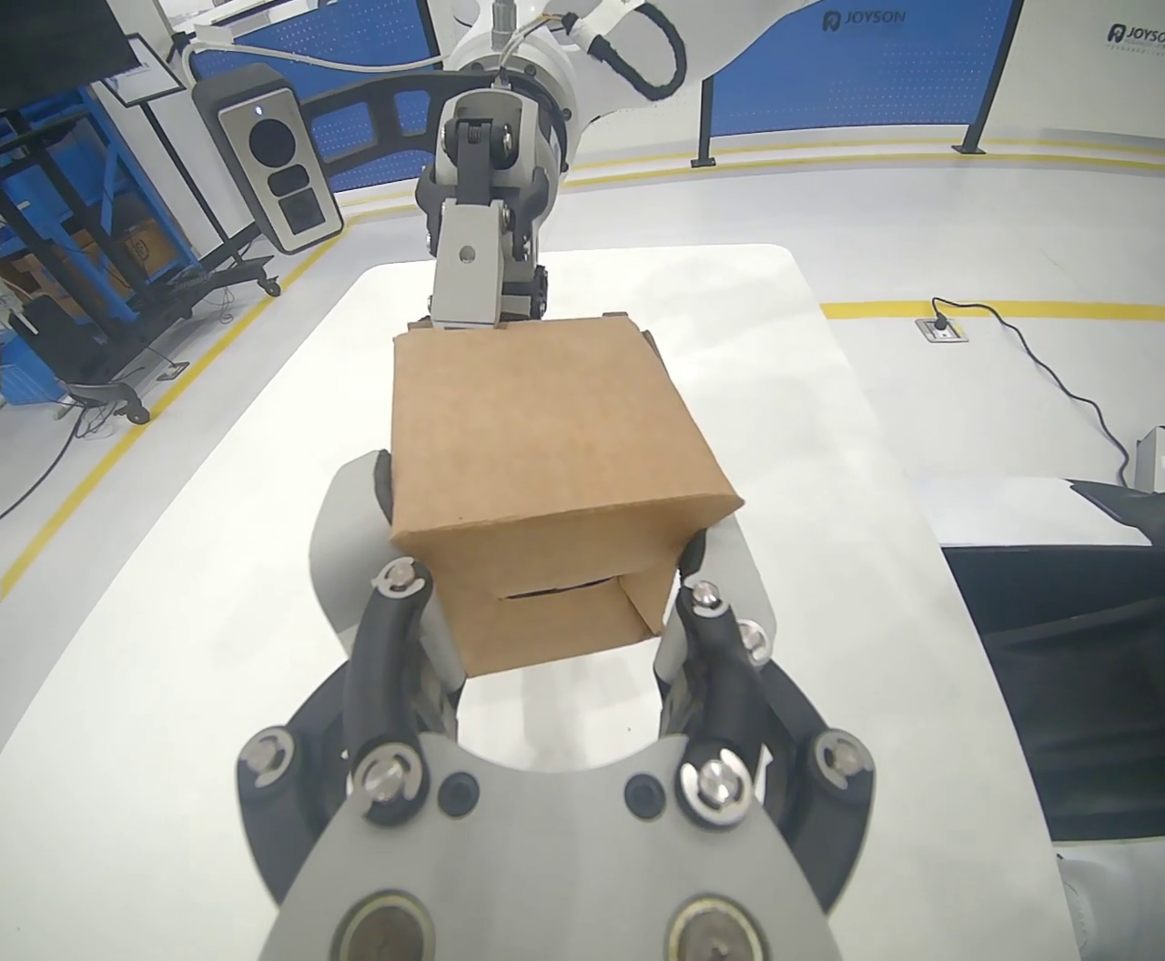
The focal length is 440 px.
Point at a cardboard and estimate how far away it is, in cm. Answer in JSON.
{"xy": [556, 475], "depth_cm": 9.9}
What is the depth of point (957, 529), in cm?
52.1
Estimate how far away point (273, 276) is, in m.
2.424
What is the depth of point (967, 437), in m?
1.053
